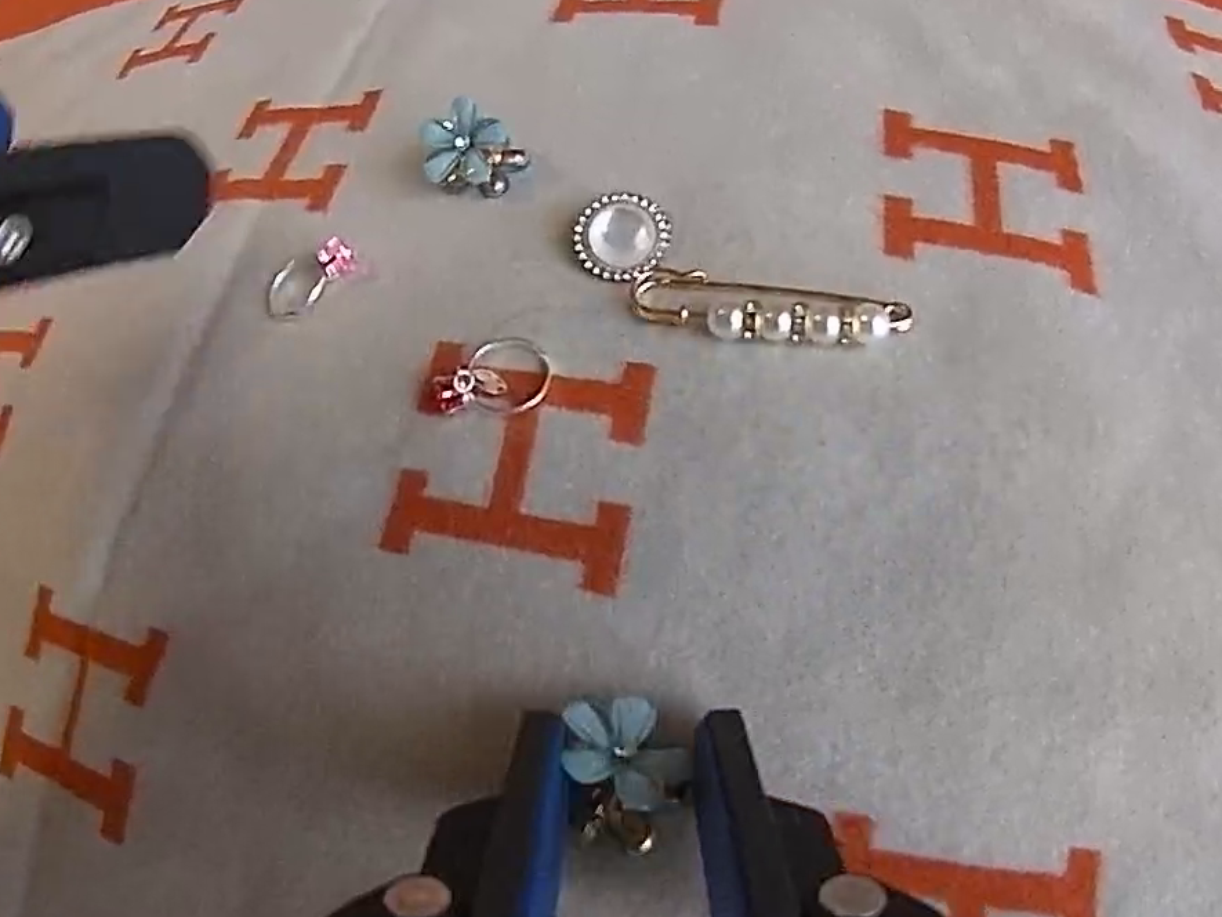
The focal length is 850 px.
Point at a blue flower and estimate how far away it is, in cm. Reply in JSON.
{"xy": [644, 776], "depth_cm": 12.2}
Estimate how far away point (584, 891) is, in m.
0.12
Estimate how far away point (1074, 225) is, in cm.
15.4
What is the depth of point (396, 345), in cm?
16.7
